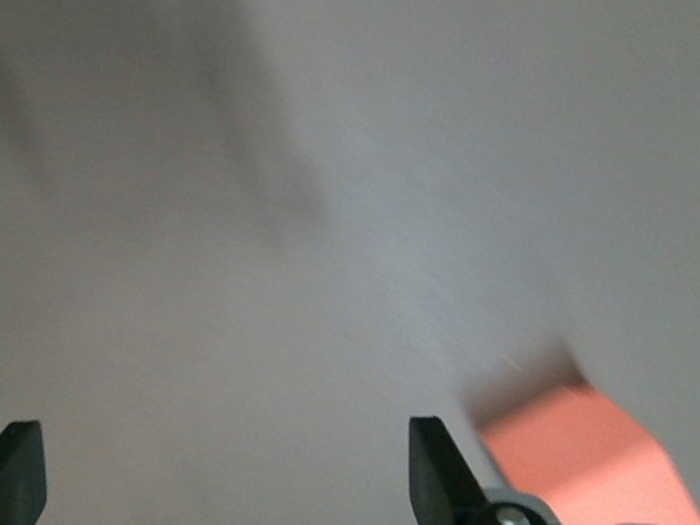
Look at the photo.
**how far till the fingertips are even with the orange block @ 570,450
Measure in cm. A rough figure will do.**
Looks like 11 cm.

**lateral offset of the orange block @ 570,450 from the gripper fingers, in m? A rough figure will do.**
Maybe 0.15 m to the right.

